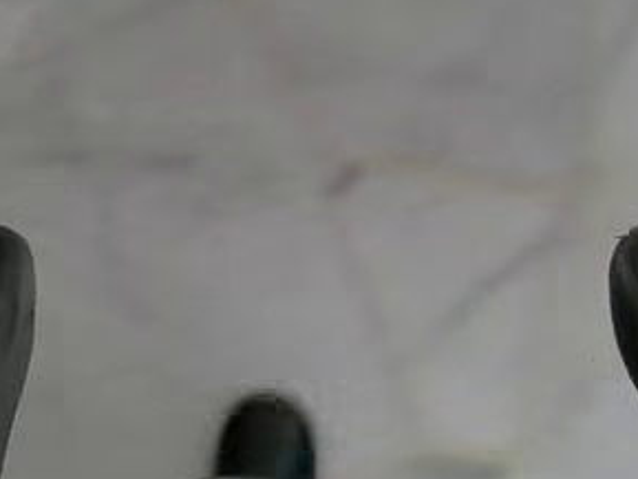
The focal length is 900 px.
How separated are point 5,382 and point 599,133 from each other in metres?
0.645

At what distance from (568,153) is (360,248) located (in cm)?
16.7

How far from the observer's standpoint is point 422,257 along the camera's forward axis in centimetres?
66.8

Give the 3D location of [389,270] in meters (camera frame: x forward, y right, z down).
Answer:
(0.667, 0.049, 0.022)

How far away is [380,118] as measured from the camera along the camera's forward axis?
2.247ft

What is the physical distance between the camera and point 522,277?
66.5cm

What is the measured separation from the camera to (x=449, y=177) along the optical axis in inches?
26.62

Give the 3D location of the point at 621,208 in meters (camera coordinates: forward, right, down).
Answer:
(0.673, 0.215, -0.024)

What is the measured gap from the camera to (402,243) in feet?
2.196

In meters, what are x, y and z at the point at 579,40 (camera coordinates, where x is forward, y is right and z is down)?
(0.697, 0.195, -0.152)

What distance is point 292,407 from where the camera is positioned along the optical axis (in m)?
0.653

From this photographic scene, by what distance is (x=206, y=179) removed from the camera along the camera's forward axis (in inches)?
26.76

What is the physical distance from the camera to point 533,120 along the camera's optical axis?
0.683m

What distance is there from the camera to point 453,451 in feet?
2.130

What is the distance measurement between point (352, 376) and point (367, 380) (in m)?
0.011
